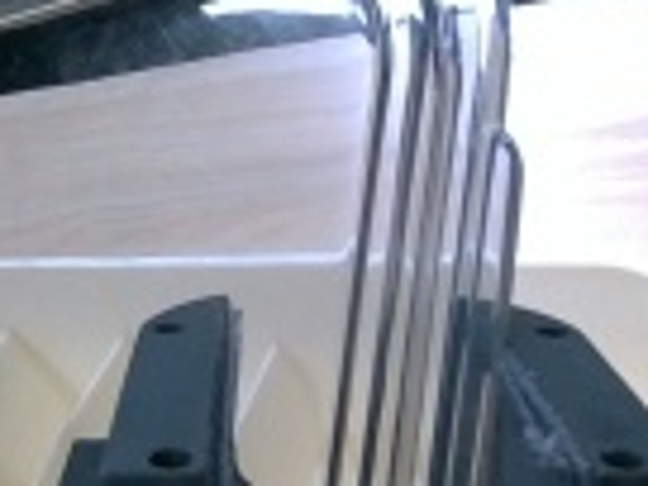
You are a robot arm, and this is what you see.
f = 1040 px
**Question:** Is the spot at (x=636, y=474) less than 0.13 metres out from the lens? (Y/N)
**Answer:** Y

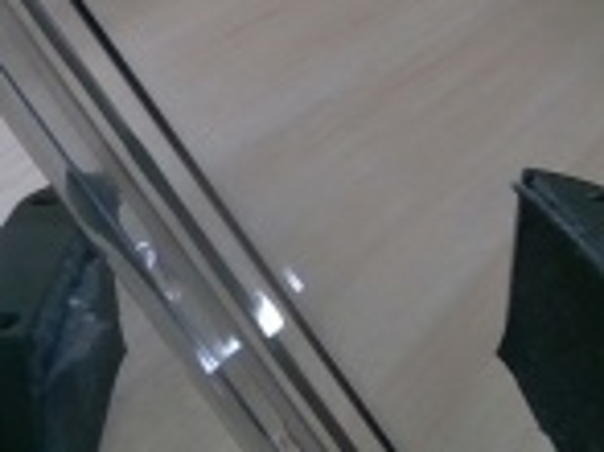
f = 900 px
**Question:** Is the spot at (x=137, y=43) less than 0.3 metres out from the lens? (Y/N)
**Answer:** Y

